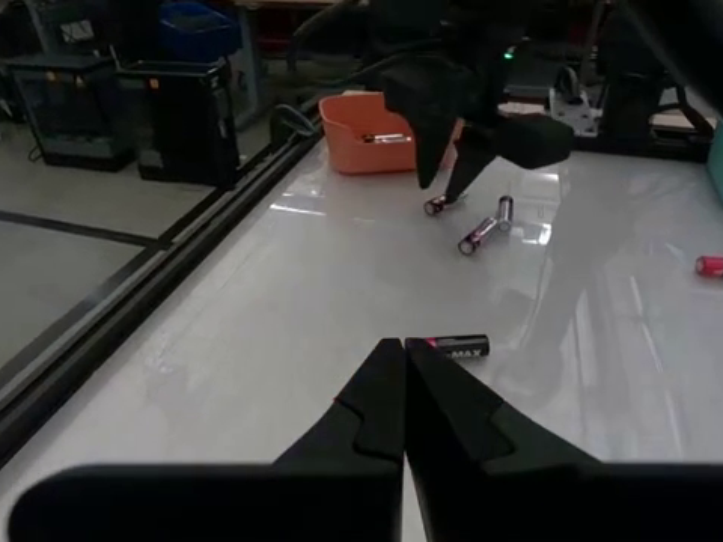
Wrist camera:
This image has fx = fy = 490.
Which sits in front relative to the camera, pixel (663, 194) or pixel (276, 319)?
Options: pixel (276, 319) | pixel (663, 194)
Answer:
pixel (276, 319)
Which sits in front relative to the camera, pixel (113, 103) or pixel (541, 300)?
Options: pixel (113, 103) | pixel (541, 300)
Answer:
pixel (541, 300)
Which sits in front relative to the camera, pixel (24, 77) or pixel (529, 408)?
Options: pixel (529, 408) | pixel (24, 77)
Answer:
pixel (529, 408)
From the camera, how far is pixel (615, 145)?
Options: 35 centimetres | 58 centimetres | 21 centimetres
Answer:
58 centimetres
